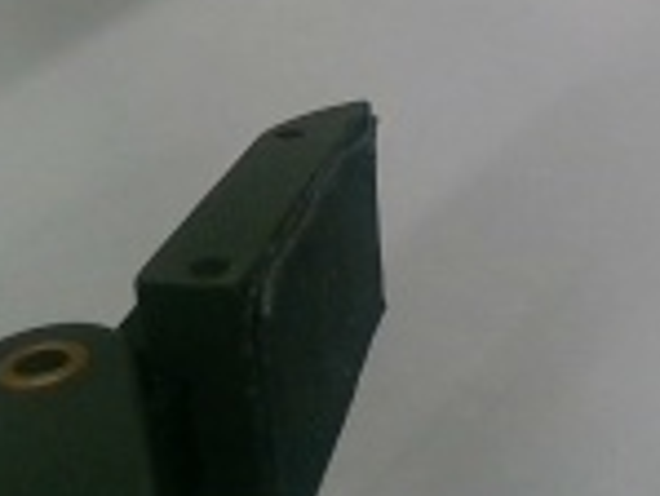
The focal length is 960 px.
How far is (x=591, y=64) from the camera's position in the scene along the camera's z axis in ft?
0.631

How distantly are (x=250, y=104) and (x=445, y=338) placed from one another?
0.058 meters

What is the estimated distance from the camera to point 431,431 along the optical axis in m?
0.162

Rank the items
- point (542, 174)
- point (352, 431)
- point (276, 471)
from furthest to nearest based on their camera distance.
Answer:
point (542, 174) > point (352, 431) > point (276, 471)

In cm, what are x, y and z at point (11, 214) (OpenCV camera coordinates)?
(-5.1, -0.6, 17.8)

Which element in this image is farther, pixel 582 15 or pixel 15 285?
pixel 582 15

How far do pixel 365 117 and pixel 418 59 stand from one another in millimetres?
89

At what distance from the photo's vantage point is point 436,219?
17.8cm

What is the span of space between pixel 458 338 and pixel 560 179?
0.125 feet

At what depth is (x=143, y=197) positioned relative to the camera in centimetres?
17.9

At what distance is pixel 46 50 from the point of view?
0.628ft

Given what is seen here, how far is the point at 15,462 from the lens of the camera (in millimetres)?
69

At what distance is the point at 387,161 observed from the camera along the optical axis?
18.3 centimetres

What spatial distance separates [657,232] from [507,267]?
0.101 feet

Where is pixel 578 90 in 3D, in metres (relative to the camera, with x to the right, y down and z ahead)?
(0.050, -0.032, 0.190)

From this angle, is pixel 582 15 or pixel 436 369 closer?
pixel 436 369

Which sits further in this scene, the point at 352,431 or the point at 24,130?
the point at 24,130

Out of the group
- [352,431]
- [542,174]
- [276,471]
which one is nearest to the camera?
[276,471]

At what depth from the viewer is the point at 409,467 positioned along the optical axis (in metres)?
0.160

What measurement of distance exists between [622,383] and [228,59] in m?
0.096

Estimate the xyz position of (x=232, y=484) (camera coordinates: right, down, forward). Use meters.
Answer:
(-0.007, 0.018, 0.080)

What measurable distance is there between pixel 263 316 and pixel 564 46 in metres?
0.138

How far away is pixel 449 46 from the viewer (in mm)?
194
